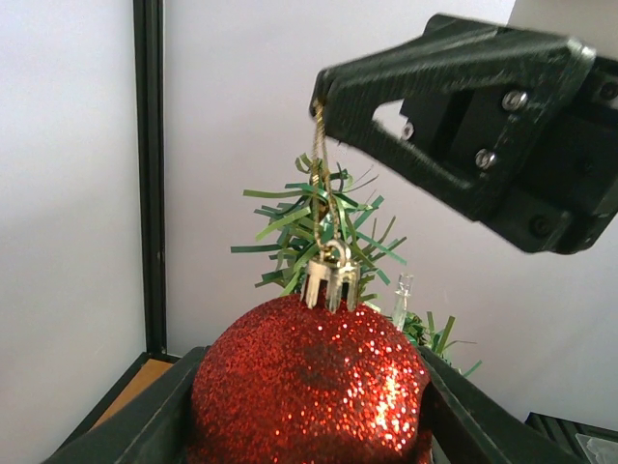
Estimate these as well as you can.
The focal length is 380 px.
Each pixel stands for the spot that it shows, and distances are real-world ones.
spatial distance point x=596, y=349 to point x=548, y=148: 26 inches.
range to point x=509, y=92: 5 inches.
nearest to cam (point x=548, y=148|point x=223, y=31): Point x=548, y=148.
